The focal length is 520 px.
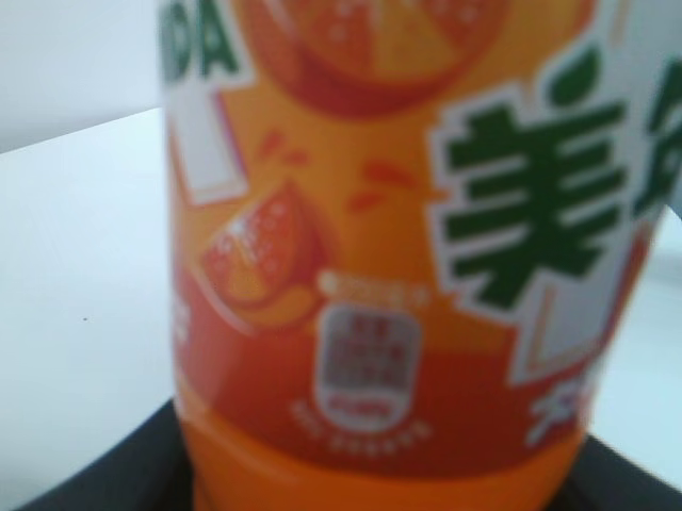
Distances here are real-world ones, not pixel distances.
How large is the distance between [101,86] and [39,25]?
2.98 inches

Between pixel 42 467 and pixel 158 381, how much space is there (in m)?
0.059

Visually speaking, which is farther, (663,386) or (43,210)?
(43,210)

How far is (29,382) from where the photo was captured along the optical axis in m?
0.241

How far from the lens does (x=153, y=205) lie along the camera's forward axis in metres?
0.395

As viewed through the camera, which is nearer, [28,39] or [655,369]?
[655,369]

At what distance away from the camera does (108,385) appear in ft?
0.816

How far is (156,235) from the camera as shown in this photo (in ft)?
1.189

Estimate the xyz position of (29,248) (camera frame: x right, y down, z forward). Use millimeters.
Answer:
(-193, 5, 323)

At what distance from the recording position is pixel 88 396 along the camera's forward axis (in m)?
0.242

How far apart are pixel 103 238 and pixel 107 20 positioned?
310 millimetres

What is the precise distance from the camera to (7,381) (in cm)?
23.9

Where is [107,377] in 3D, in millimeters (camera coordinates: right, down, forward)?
(-113, 65, 252)

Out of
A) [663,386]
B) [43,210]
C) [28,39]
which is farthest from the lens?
[28,39]

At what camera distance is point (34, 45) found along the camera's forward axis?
1.647 ft

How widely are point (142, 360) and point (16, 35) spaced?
0.394 m

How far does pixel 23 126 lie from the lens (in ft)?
1.661
